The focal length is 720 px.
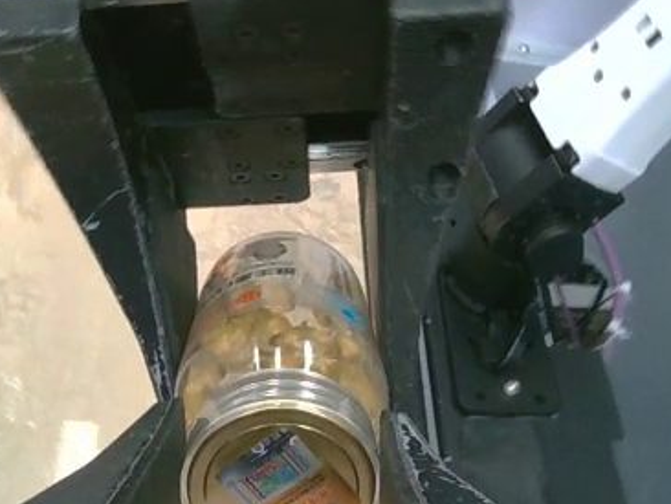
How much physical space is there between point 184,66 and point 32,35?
44 millimetres

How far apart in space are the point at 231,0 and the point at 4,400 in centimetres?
33.3

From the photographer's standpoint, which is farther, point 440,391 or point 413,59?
point 440,391

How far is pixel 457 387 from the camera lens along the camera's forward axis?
0.449 meters

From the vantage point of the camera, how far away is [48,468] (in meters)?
0.379

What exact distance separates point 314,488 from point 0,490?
11.83 inches

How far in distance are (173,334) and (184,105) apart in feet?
0.188

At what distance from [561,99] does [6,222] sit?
1.151 ft

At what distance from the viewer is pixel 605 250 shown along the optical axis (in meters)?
0.547

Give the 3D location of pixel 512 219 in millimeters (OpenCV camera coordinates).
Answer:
(95, -17, 387)

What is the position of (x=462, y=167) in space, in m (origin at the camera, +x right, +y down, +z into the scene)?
(0.028, -0.018, 0.160)

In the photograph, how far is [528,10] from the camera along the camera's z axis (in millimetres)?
679

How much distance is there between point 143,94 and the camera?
176 mm

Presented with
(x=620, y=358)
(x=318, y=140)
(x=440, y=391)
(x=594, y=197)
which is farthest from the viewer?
(x=620, y=358)

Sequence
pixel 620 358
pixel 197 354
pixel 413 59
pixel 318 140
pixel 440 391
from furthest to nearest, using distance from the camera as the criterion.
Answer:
pixel 620 358 → pixel 440 391 → pixel 318 140 → pixel 197 354 → pixel 413 59

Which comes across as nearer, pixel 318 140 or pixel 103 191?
pixel 103 191

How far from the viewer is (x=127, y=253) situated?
16.6cm

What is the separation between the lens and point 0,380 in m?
0.403

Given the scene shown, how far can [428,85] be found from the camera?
14.4 cm

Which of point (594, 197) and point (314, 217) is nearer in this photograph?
point (594, 197)

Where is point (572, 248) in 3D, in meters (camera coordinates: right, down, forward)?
(0.131, -0.002, 0.399)

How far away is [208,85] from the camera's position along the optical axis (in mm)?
177

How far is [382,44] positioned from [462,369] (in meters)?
0.335
